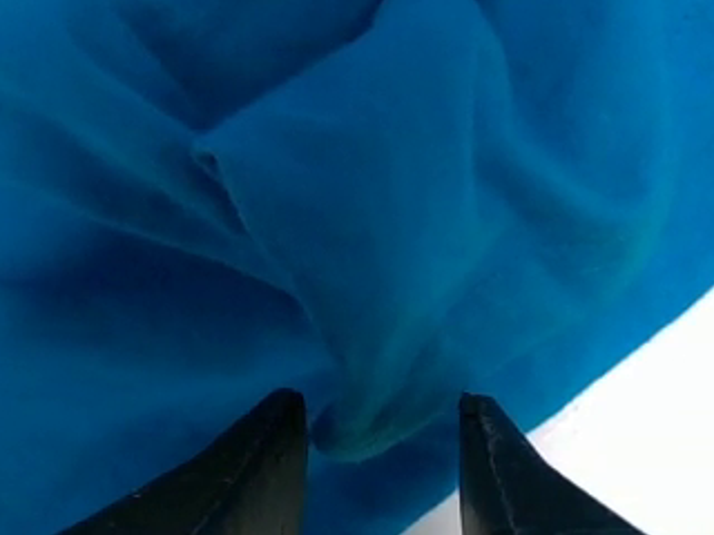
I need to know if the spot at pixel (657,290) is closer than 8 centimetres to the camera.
No

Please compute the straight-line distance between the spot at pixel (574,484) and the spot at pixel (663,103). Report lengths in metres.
Approx. 0.060 metres

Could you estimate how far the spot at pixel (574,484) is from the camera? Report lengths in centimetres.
Approx. 9.7 centimetres

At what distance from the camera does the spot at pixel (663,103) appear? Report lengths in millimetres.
Approx. 127 millimetres

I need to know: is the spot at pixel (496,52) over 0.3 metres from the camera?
No

